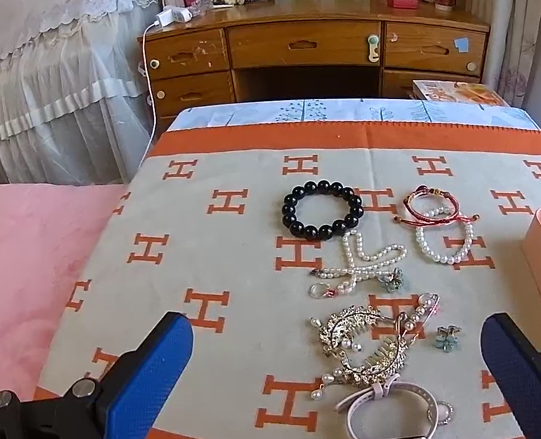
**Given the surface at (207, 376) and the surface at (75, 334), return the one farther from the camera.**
The surface at (75, 334).

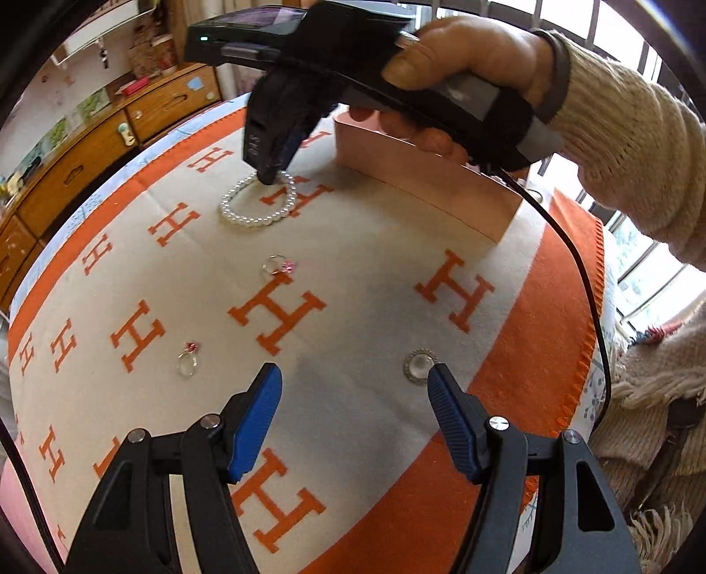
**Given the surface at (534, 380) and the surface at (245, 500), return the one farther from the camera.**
The surface at (534, 380).

